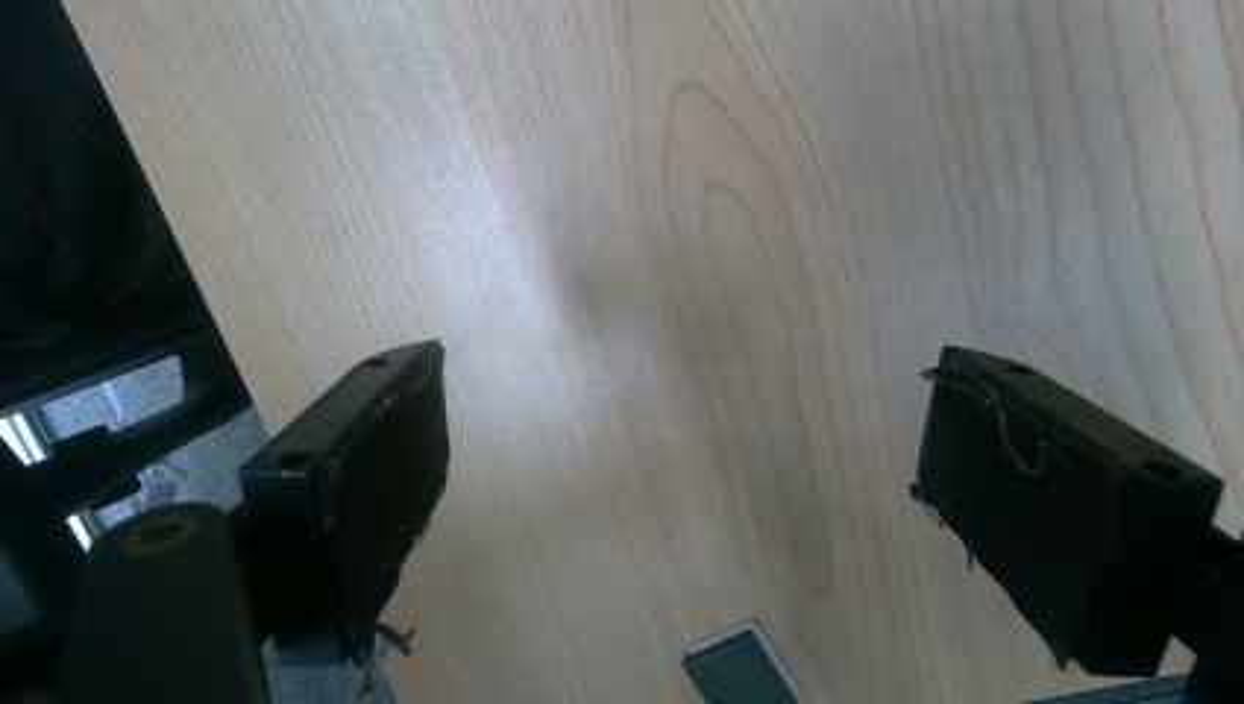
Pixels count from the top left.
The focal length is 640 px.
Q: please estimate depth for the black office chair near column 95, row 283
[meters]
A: about 0.249m
